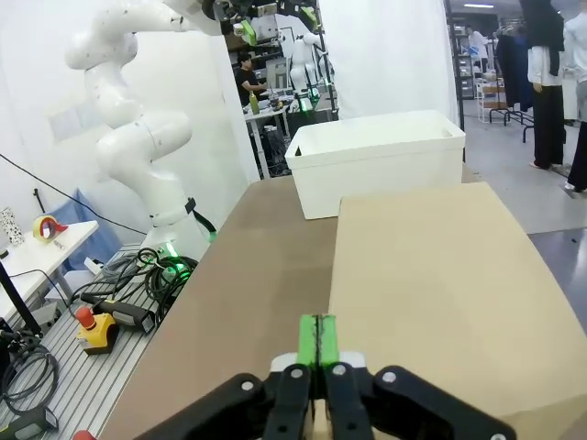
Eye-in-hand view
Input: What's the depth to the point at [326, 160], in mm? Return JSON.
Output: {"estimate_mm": 574}
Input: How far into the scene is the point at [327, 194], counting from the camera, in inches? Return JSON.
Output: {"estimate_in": 23.6}
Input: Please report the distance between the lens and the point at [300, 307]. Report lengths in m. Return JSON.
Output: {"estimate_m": 0.433}
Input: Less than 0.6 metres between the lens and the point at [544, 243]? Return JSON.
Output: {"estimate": false}
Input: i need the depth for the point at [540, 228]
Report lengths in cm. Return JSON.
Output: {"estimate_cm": 161.0}
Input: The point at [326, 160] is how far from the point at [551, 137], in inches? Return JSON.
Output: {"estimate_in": 101.4}
